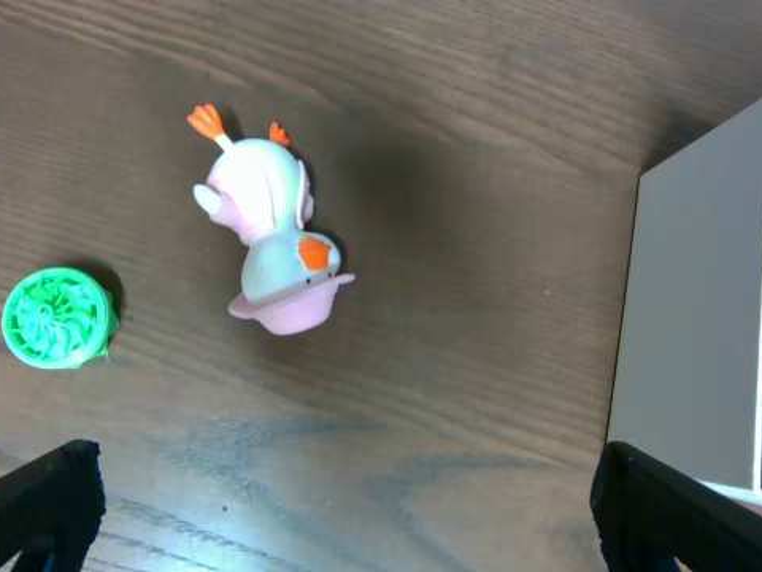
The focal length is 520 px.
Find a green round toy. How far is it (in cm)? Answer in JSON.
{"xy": [59, 320], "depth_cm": 25.7}
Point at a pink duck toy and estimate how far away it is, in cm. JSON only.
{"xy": [253, 197], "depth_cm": 25.9}
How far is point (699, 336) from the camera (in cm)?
24.2
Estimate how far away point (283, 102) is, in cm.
32.5
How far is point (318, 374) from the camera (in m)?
0.291
